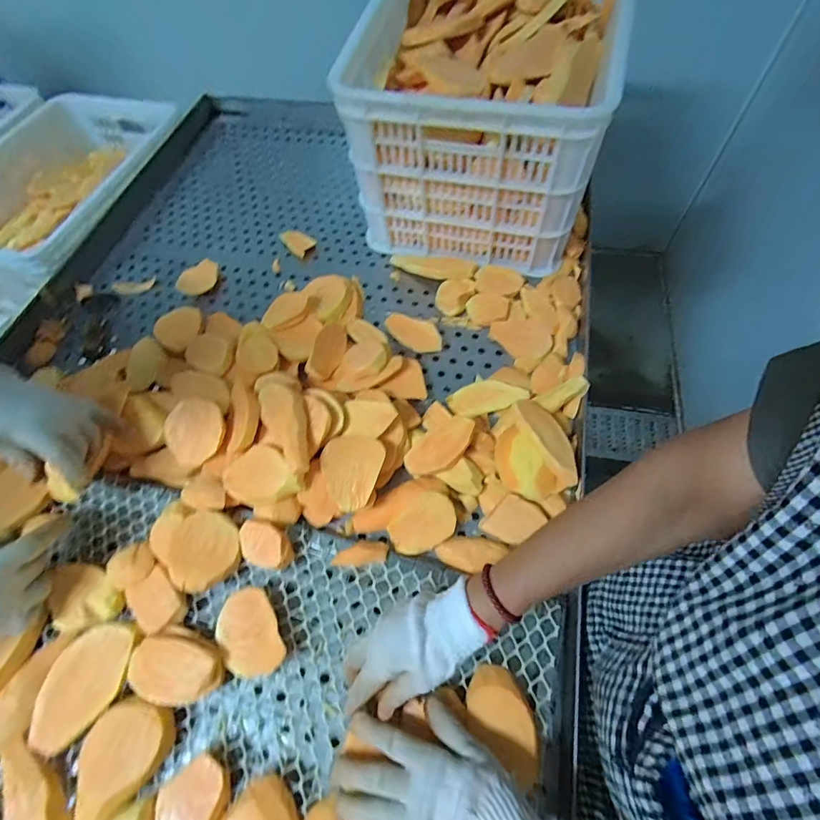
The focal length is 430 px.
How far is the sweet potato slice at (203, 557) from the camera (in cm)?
50.4
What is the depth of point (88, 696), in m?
0.45
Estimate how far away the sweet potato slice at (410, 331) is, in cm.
68.1
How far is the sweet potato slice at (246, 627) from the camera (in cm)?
47.0
